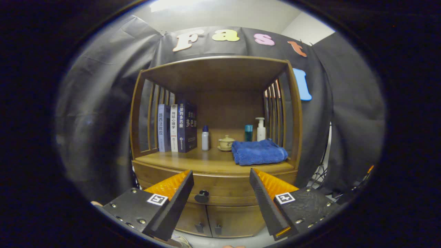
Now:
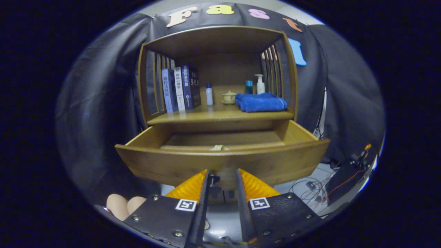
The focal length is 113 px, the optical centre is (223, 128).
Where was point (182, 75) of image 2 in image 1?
[178, 114]
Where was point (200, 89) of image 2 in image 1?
[197, 131]
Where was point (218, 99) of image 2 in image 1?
[215, 143]
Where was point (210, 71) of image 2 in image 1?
[209, 111]
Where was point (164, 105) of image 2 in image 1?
[156, 143]
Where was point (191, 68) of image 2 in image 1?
[188, 107]
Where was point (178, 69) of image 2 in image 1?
[175, 106]
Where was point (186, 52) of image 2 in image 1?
[186, 87]
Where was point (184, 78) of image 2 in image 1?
[180, 118]
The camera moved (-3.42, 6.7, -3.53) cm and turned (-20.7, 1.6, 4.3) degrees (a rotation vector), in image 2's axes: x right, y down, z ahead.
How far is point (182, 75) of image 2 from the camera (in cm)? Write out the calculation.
Match in image 1: (178, 114)
Lens distortion: too large to triangulate
Depth by eye ≈ 45.8 cm
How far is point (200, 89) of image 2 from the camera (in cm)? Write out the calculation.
Match in image 1: (197, 131)
Lens distortion: too large to triangulate
Depth by eye ≈ 64.3 cm
